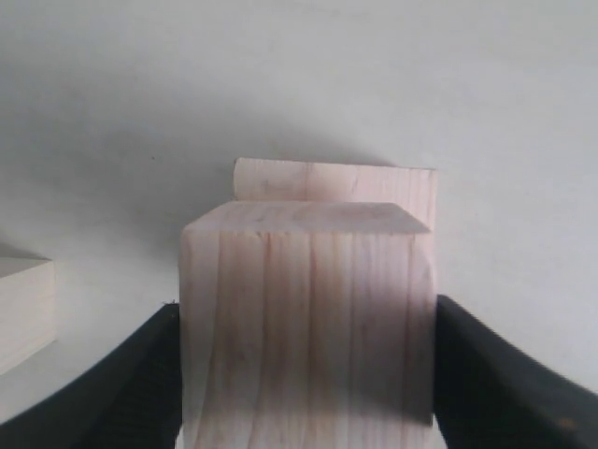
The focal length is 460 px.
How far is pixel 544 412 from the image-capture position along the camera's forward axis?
2.75 inches

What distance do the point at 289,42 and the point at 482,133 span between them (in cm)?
11.4

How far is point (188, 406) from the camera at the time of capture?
0.073 metres

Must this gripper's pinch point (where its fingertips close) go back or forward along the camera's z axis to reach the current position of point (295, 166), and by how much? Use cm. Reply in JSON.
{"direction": "forward", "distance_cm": 5.4}

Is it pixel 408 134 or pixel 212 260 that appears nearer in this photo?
pixel 212 260

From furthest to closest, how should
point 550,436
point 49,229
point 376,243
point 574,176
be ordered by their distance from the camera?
point 49,229
point 574,176
point 376,243
point 550,436

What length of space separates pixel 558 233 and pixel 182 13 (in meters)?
0.233

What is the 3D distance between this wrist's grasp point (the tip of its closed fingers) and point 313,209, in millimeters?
40

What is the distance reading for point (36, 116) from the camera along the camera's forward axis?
0.851ft

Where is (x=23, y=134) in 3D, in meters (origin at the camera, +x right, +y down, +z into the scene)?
(-0.154, -0.041, 0.261)

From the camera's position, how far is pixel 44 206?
0.265 metres

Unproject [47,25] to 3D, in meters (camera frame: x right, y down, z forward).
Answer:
(-0.137, -0.099, 0.254)

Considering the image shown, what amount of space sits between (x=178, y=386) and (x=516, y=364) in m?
0.073

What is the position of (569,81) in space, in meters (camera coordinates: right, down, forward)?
(0.141, -0.065, 0.241)

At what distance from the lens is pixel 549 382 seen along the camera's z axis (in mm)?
79

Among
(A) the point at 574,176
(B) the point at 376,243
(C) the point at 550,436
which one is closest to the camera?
(C) the point at 550,436

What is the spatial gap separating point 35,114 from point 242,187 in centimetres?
15.8

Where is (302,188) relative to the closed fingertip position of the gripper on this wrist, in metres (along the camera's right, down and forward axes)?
(0.000, -0.041, 0.054)

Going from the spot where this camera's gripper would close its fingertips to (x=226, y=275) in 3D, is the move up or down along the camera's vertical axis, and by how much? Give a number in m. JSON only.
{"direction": "up", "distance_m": 0.018}

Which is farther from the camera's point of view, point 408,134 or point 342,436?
point 408,134

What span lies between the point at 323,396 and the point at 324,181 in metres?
0.086

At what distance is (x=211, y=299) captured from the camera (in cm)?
10.6

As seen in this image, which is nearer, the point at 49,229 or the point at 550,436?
the point at 550,436

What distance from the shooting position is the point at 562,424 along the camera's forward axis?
0.218ft

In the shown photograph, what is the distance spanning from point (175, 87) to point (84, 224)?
0.093m

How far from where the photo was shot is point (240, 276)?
10.5 cm

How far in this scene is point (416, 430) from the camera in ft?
0.209
